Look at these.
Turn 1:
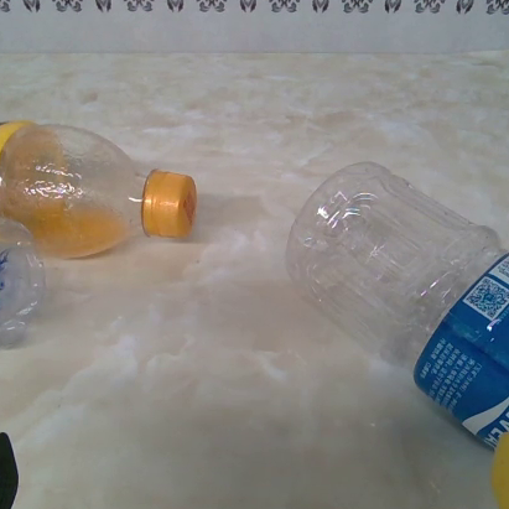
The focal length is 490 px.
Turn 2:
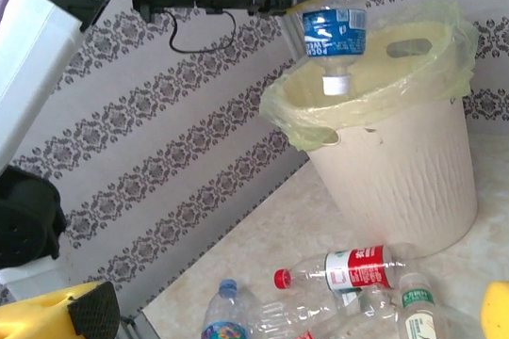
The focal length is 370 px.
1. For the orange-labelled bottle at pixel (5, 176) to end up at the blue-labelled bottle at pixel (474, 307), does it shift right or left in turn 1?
right
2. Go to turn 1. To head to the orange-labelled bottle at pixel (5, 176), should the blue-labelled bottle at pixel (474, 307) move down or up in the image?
up
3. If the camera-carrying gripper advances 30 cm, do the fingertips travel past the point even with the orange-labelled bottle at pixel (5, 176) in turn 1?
Yes
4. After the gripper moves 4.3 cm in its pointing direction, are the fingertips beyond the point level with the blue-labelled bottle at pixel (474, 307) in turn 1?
No
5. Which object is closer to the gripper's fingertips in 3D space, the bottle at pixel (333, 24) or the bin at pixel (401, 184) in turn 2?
bottle
